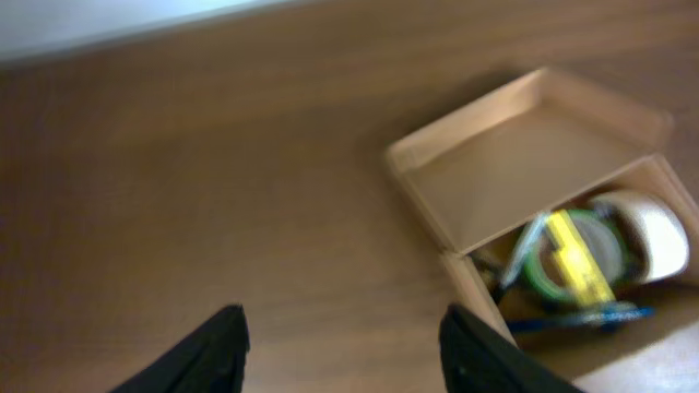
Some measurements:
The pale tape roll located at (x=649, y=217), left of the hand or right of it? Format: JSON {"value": "right"}
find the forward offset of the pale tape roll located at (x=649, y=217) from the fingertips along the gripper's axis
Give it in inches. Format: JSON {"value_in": 8.0}
